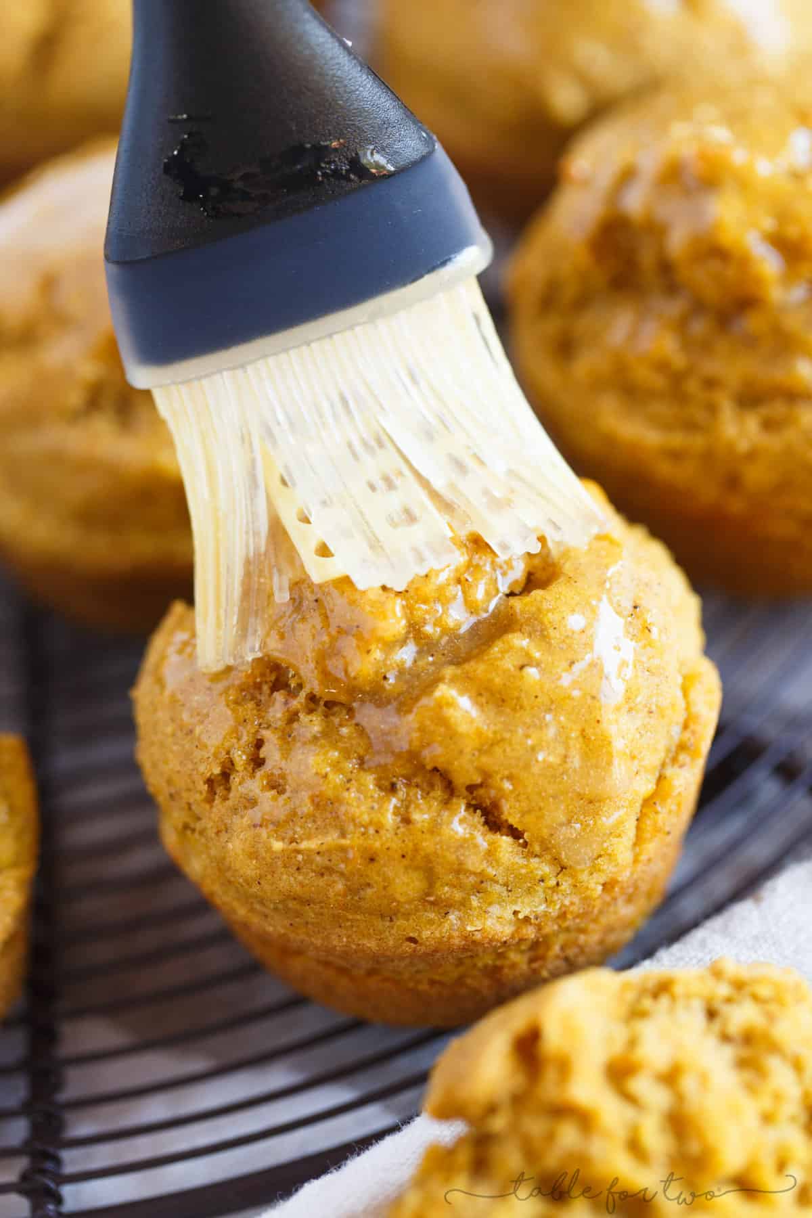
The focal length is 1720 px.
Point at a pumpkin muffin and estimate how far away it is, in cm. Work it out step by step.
Location: (437, 773)
Opposite edges: (169, 852), (714, 686)
Apparent span = sqrt((714 - 169)**2 + (852 - 686)**2) = 570 px
Real span ~ 6.7 cm
Distance = focal length * real span / apparent span = 1720 * 6.7 / 570 = 20.2 cm
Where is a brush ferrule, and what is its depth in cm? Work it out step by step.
Location: (297, 277)
Opposite edges: (118, 339), (472, 214)
Apparent span = sqrt((472 - 118)**2 + (339 - 214)**2) = 375 px
Real span ~ 4.2 cm
Distance = focal length * real span / apparent span = 1720 * 4.2 / 375 = 19.3 cm
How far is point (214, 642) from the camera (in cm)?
20.7
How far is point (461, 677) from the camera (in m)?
0.197
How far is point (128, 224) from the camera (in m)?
0.190
